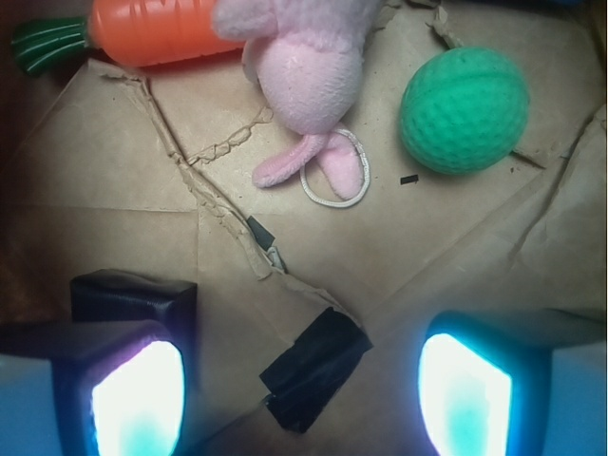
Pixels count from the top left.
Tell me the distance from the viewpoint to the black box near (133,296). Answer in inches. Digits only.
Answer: 4.4
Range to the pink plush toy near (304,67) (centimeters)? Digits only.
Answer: 9.0
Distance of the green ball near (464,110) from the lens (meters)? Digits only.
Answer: 0.088
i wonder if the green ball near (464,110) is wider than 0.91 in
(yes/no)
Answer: yes
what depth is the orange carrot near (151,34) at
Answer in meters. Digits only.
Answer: 0.102
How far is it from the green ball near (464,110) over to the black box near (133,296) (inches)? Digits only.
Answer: 4.9
